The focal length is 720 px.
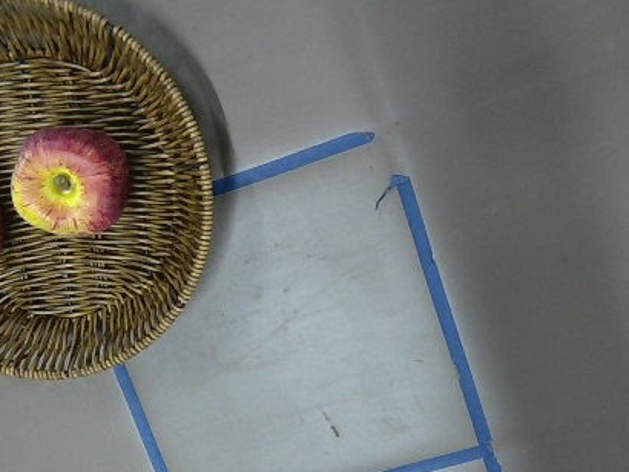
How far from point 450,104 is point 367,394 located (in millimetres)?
210

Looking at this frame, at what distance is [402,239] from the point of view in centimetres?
48.6

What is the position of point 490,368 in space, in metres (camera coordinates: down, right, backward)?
(0.093, 0.123, -0.496)

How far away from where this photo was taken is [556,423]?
49.7 cm

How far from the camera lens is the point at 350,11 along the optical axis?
462 millimetres

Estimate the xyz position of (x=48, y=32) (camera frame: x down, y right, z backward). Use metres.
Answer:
(-0.130, -0.170, -0.471)

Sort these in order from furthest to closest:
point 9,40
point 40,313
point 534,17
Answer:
point 40,313 > point 9,40 > point 534,17

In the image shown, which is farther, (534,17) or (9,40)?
(9,40)

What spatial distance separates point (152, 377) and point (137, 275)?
0.265 feet

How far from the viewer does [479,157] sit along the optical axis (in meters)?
0.469

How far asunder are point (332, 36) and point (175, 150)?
0.126 meters

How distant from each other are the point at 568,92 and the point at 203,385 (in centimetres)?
32.3

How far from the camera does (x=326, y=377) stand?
1.680 ft

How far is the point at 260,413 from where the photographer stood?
524mm

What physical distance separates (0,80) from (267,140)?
18.5cm

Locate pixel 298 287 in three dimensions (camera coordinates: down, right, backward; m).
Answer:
(0.036, -0.011, -0.502)

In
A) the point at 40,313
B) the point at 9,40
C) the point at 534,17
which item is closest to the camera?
the point at 534,17

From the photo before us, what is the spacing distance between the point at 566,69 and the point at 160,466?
15.92 inches

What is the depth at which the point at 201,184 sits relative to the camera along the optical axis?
455mm

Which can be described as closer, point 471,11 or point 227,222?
point 471,11

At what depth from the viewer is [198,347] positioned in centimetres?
52.0

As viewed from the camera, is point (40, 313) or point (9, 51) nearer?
point (9, 51)

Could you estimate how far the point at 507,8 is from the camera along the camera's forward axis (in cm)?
45.0
